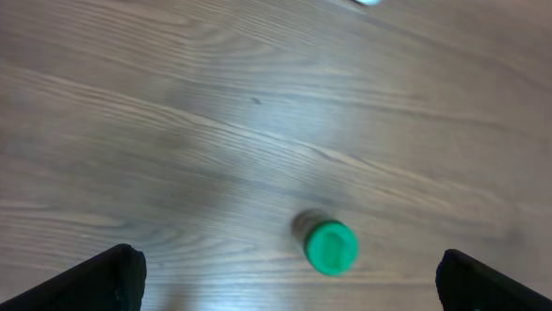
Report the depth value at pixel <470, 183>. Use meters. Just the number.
0.501

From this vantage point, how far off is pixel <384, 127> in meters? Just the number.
0.470

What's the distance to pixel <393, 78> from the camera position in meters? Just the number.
0.470

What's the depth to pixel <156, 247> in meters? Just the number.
0.421

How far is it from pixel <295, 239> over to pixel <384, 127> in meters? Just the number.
0.220

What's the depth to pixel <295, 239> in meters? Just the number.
0.453

